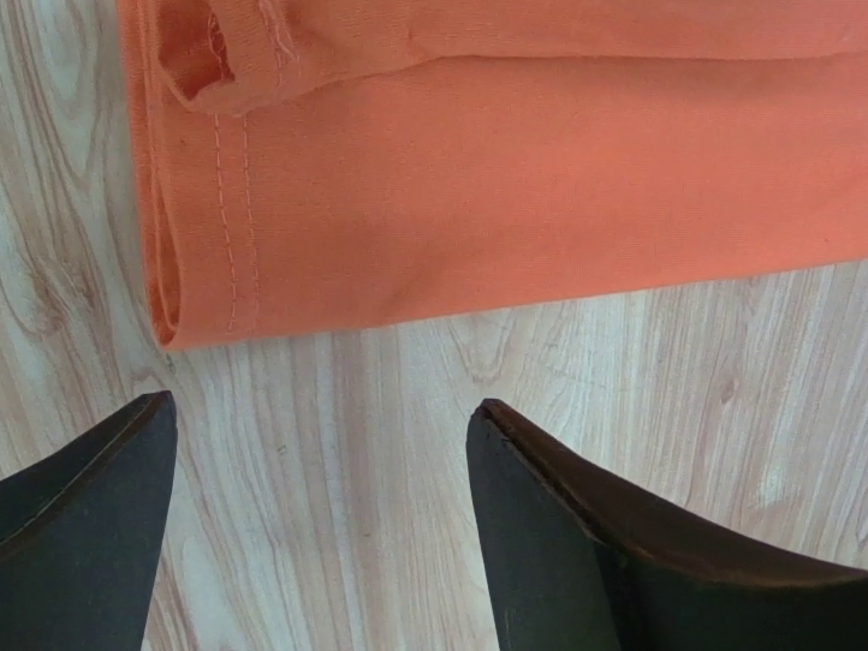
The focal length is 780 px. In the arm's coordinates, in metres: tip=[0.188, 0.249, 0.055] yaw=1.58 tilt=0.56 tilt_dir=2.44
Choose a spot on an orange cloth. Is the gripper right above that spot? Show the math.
Orange cloth: pixel (494, 101)
Where the gripper would land: (262, 336)
Offset right in the picture ~ 0.057 m
Offset up in the picture ~ 0.049 m
Picture right, in the arm's axes = (cos(yaw), sin(yaw)) = (cos(1.58), sin(1.58)) = (-0.009, 1.000)
Picture up, in the arm's axes = (-sin(yaw), cos(yaw)) = (-1.000, -0.009)
Move = offset right * picture right + offset up * picture up = 0.057 * (-0.009, 1.000) + 0.049 * (-1.000, -0.009) = (-0.050, 0.057) m
Goal = tip + move = (0.188, 0.249) + (-0.050, 0.057) = (0.138, 0.306) m
Length of the move = sqrt((-0.050)**2 + 0.057**2) = 0.076 m
Lined up (within 0.02 m)? 0.076 >= 0.02, so no
